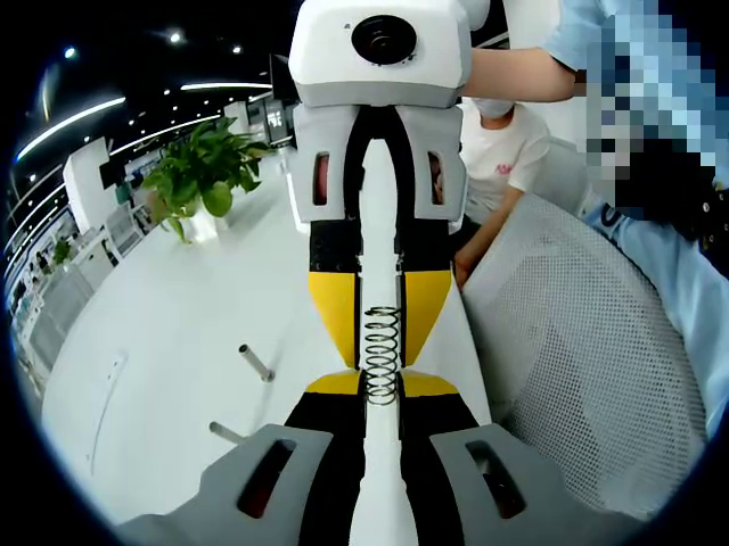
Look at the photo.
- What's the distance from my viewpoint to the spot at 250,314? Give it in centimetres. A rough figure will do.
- Around 32 centimetres.
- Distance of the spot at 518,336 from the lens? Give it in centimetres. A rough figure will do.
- Around 21 centimetres.
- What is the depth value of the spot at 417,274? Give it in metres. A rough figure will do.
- Around 0.10 metres.
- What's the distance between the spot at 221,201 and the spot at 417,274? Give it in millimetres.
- Around 549 millimetres.
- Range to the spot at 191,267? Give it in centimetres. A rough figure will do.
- Around 44 centimetres.
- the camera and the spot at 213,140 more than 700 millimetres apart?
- No.
